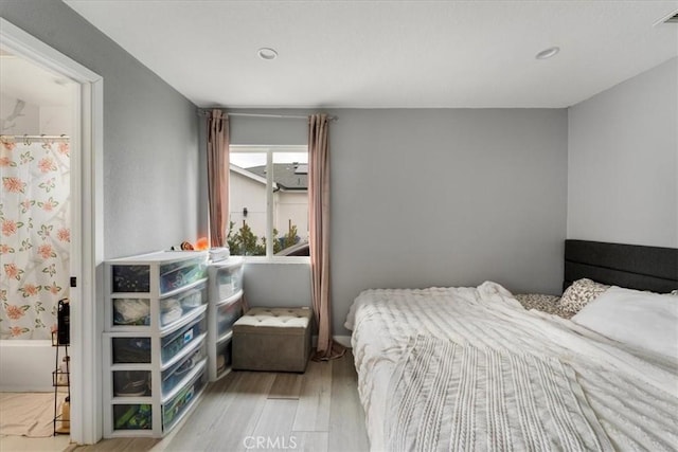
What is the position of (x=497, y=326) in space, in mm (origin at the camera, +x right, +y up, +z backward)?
(1091, -693, -1943)

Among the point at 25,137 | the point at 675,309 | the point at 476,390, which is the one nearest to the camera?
the point at 476,390

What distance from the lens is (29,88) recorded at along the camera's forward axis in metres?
2.17

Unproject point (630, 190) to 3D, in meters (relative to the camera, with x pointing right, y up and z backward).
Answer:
(2.36, 0.29, -2.28)

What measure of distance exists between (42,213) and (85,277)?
1.17 metres

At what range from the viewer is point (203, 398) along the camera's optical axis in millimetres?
2178

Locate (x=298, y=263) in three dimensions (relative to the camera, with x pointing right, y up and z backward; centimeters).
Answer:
(-44, -40, -307)

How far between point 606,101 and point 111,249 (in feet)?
13.5

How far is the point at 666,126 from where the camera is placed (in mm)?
2021

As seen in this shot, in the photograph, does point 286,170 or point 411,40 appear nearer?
point 411,40

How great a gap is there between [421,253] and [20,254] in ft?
11.7

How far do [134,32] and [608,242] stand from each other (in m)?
3.96

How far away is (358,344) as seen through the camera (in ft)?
6.44

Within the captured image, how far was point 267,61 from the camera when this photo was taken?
210 centimetres

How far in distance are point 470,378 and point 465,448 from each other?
414mm

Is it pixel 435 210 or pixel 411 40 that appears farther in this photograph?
pixel 435 210

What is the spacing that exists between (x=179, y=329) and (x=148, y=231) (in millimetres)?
814

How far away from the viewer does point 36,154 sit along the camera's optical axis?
228 cm

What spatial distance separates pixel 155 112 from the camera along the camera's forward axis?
90.1 inches

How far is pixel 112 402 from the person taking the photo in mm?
1761

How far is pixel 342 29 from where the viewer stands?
1.72 m

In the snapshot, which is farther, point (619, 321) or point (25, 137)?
point (25, 137)

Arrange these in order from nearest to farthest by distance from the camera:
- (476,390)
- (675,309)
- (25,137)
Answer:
(476,390) < (675,309) < (25,137)
